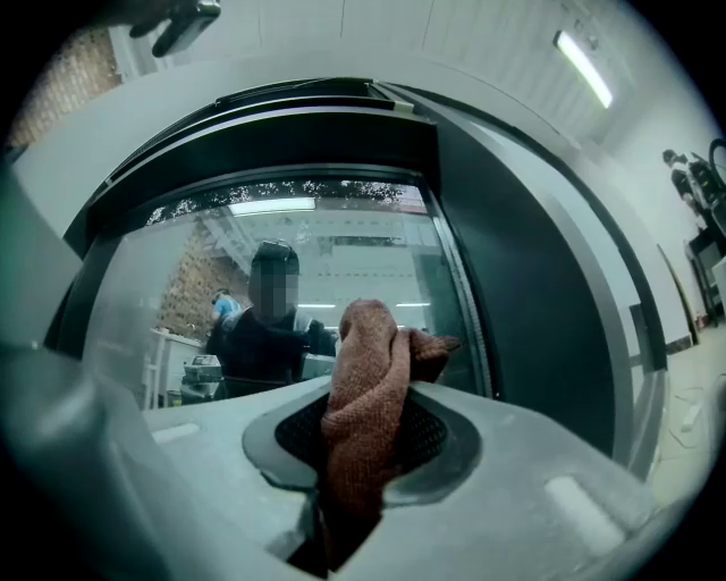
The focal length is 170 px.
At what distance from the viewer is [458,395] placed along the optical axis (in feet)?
0.215

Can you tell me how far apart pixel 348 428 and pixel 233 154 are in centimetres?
36.1

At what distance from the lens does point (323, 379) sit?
0.093 meters

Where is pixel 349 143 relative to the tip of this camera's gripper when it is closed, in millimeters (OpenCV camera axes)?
(-15, -271, 103)

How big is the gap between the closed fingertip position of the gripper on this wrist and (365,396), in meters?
0.041

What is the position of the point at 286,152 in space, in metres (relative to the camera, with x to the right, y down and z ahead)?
(-0.120, -0.211, 0.208)

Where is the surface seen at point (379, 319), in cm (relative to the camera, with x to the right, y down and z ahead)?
(0.8, 1.6, 9.0)

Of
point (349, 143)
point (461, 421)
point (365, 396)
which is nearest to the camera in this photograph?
point (461, 421)

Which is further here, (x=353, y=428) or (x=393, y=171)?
(x=393, y=171)

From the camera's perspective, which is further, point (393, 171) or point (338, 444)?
point (393, 171)

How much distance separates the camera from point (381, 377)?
2.84 inches

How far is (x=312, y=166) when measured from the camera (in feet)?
0.761

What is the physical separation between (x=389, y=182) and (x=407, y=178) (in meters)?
0.031

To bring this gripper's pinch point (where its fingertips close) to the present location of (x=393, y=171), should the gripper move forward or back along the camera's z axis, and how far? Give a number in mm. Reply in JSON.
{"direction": "forward", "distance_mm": 137}

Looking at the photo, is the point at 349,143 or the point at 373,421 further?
the point at 349,143

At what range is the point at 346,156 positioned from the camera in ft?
0.740

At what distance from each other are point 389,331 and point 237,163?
1.100 ft

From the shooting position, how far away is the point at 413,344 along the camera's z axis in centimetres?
9.6

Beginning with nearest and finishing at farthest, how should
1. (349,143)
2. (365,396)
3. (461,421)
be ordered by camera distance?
(461,421) → (365,396) → (349,143)

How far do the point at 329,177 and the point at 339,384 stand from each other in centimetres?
28.7

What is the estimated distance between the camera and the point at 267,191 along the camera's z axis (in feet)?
0.796

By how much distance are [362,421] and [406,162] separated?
1.048 feet

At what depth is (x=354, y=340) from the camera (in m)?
0.084

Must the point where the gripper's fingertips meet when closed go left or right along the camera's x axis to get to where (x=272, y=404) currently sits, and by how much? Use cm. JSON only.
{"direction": "left", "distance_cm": 3.0}

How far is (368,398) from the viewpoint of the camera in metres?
0.065

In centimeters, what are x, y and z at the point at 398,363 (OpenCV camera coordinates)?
(1.6, 3.5, 7.7)

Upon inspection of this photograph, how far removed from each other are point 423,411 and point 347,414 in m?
0.033
